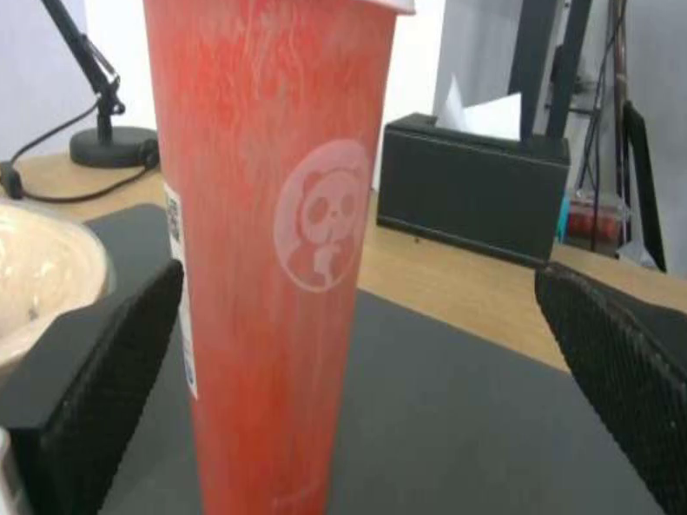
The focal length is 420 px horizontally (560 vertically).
Report the depth value at the spot at (510,453). I need it in cm. Digits only. 25.4
I need to know which is nearer the camera, the spot at (460,283) or the spot at (382,507). spot at (382,507)
Which is farther from the spot the photo was taken from, the spot at (86,138) or the spot at (644,421)? spot at (86,138)
In this picture, how far from the camera is the spot at (439,267) (cm)? Digits only. 45.8
How far back from the lens is the spot at (466,417) (cm)? Digits only. 27.5
How far are the spot at (439,267) and the spot at (466,417) from each other (cm)? Digits only. 19.6
how far is the spot at (510,453) from the spot at (644,421) in real life
I need it in cm. Digits only. 18.2
